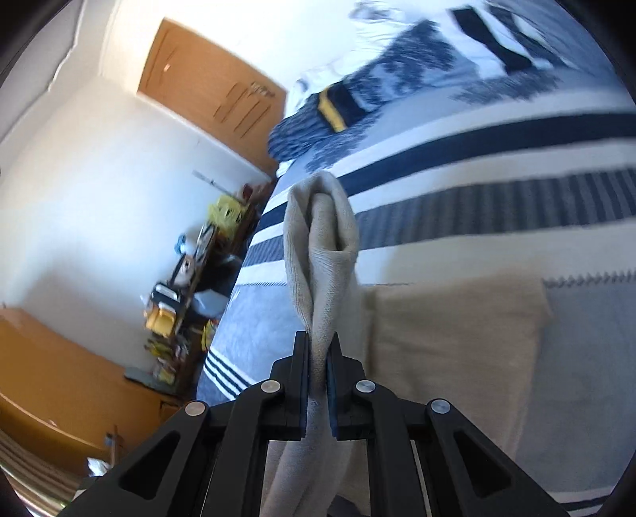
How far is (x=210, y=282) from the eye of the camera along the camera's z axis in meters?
1.768

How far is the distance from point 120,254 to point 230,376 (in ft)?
5.582

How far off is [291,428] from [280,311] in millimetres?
478

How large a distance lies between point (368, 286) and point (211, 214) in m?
1.606

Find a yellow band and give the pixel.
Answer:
(331, 113)

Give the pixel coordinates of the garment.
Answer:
(318, 247)

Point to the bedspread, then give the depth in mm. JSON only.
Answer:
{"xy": [497, 191], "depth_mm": 265}

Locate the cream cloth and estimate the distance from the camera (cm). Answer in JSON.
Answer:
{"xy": [453, 346], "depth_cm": 22.7}

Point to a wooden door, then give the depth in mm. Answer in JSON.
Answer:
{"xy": [215, 92], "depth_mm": 1628}

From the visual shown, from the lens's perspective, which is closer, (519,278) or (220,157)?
(519,278)

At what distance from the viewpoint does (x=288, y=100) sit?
1.112 metres

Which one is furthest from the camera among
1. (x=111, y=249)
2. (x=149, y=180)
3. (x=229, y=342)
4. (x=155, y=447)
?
(x=149, y=180)

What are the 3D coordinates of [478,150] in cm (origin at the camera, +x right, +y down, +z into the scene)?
(28.9, -21.6, 31.4)

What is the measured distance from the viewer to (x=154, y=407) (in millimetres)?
1076

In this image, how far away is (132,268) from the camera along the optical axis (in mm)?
1582

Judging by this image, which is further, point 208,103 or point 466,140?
point 208,103

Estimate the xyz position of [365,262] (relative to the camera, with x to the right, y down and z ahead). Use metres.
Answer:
(0.088, -0.018, 0.410)

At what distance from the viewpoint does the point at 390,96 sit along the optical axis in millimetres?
623

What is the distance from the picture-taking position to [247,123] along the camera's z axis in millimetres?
1959

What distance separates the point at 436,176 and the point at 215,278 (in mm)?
1813

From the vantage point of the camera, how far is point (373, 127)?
2.076 feet

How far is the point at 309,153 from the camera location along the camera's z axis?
0.920 m

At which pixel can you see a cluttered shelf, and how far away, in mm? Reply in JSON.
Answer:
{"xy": [187, 286], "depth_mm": 1439}
